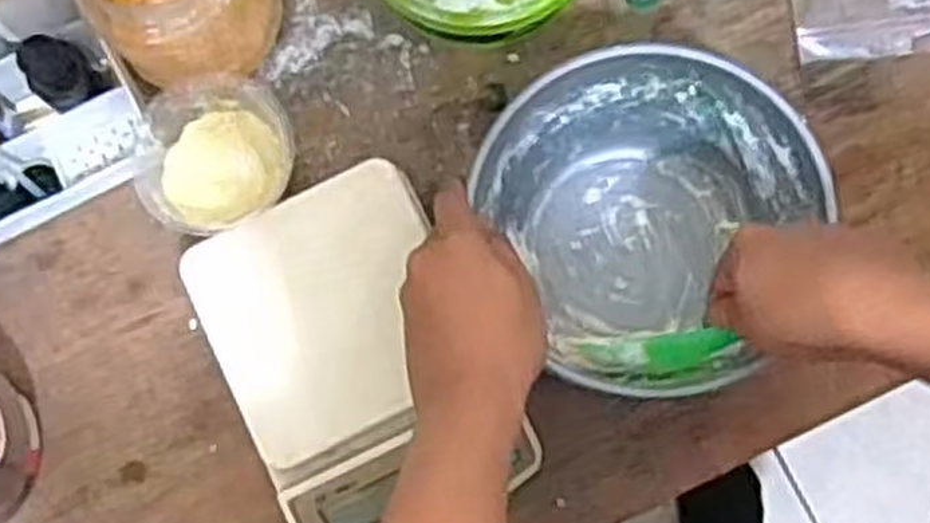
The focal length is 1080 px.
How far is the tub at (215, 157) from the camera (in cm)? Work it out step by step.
Edge pixels: (135, 155), (296, 155)
Actual size ≈ 10.4 cm
Size in pixels = 296 - 135 = 161 px
Depth = focal length × actual size / size in pixels = 1080 × 10.4 / 161 = 69.8 cm
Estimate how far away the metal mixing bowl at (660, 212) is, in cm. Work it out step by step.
Edge pixels: (469, 201), (839, 203)
Actual size ≈ 21.9 cm
Size in pixels = √((839 - 469)² + (203 - 201)²) = 370 px
Depth = focal length × actual size / size in pixels = 1080 × 21.9 / 370 = 63.9 cm
